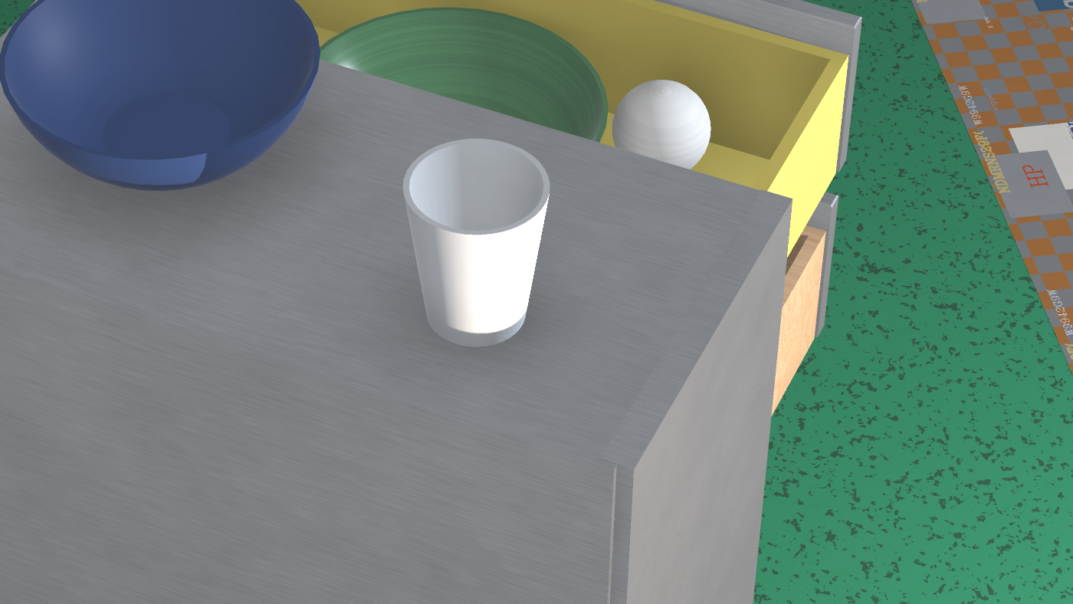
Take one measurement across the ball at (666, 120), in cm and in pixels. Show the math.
Physical size ≈ 5.5 cm
Opposite edges: (617, 106), (710, 133)
Apparent size = sqrt((710 - 617)^2 + (133 - 106)^2) = 97 px
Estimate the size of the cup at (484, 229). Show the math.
Physical size ≈ 9.9 cm
Opposite edges: (467, 139), (505, 340)
Apparent size = sqrt((505 - 467)^2 + (340 - 139)^2) = 205 px
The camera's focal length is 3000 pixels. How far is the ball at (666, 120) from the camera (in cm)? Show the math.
Distance = focal length * physical size / apparent size = 3000 * 5.5 / 97 = 170.1 cm
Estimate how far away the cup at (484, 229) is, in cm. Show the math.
Distance = focal length * physical size / apparent size = 3000 * 9.9 / 205 = 144.9 cm
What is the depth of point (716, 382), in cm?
149.9
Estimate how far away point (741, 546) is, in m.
1.672
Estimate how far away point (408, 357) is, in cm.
144.7
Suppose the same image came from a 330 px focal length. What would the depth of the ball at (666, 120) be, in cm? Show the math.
Distance = focal length * physical size / apparent size = 330 * 5.5 / 97 = 18.7 cm
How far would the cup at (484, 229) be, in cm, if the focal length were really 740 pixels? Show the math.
Distance = focal length * physical size / apparent size = 740 * 9.9 / 205 = 35.7 cm
